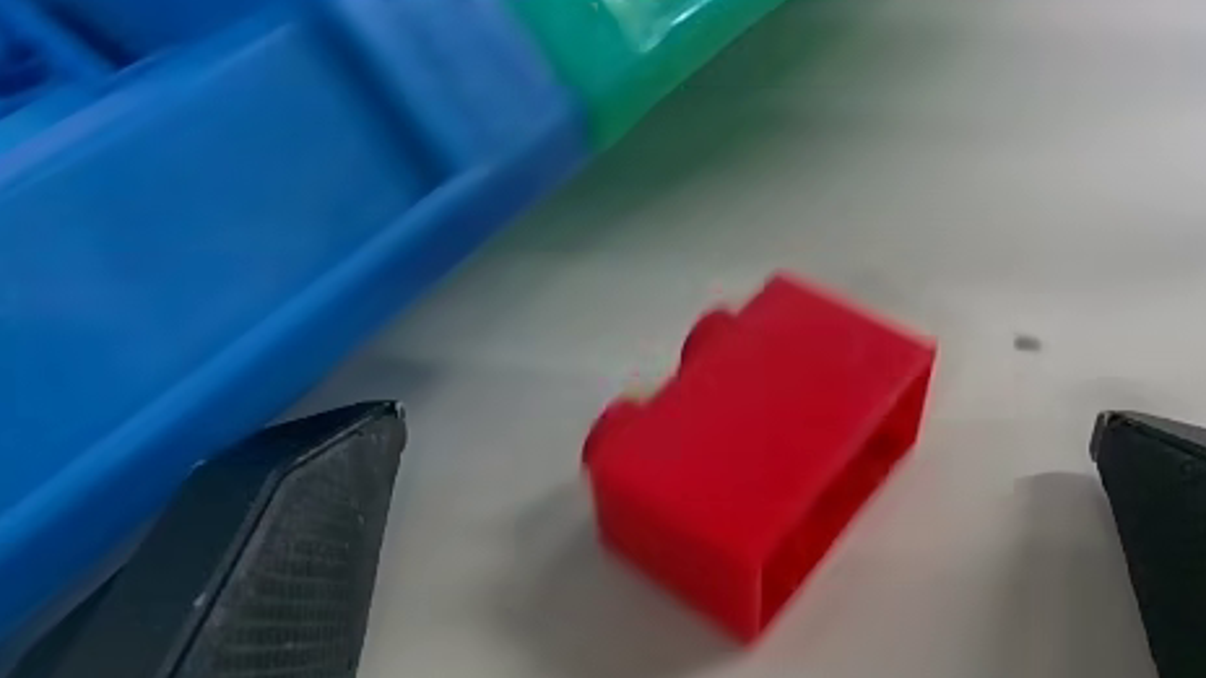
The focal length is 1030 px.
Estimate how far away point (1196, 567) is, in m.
0.083
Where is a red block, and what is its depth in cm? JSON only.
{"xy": [729, 479], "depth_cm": 9.0}
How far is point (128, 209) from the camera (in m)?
0.077
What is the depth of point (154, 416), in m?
0.078
